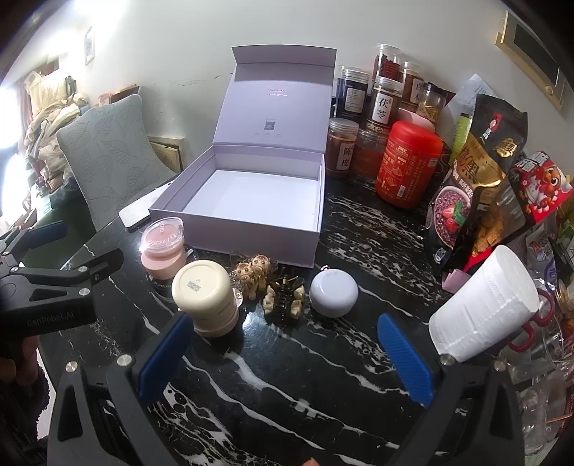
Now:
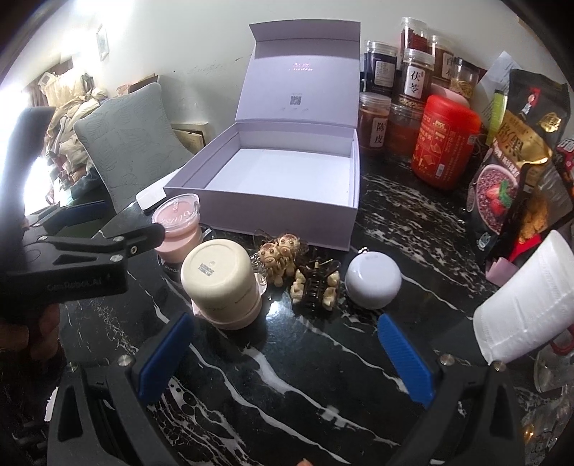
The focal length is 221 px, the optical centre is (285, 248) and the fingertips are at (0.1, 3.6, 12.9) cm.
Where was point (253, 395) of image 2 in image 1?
[235, 393]
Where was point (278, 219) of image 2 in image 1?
[251, 241]
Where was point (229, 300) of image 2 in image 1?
[213, 311]
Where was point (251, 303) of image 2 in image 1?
[230, 313]
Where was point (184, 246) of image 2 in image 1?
[172, 265]
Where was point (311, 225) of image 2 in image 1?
[280, 247]
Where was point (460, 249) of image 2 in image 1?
[417, 263]
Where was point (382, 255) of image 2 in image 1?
[341, 272]
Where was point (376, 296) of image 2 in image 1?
[336, 307]
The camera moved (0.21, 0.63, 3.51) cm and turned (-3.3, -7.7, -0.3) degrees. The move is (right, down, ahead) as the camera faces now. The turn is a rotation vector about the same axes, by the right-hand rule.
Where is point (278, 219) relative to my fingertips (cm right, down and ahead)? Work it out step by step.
In image 1: (251, 241)
Lens distortion: small
Corrected for the turn = (251, 241) rotated by (3.3, 7.7, 0.3) degrees = (281, 228)
Parallax in y = 228 - 219 = 9 px, too small to triangulate
Depth by eye ≈ 22.5 cm
Right of the camera = (x - centre x) · depth / focal length = (278 - 285) · 22.5 / 221 = -0.7 cm
Down from the camera = (y - centre y) · depth / focal length = (219 - 248) · 22.5 / 221 = -3.0 cm
From the fingertips = (right, down, depth) - fingertips = (-0.7, -3.0, 22.5) - (0.1, 3.6, 12.9) = (-0.8, -6.6, 9.6) cm
Would the fingertips close on that exact spot? no
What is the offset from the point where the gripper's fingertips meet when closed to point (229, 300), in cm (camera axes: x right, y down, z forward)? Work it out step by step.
In image 1: (213, 311)
Lens distortion: too large to triangulate
Depth by eye ≈ 14.2 cm
Right of the camera ≈ -3.7 cm
Down from the camera ≈ 3.5 cm
From the fingertips = (right, down, depth) - fingertips = (-3.7, 3.5, 14.2) - (0.1, 3.6, 12.9) = (-3.8, -0.1, 1.3) cm
Would the fingertips close on that exact spot? maybe
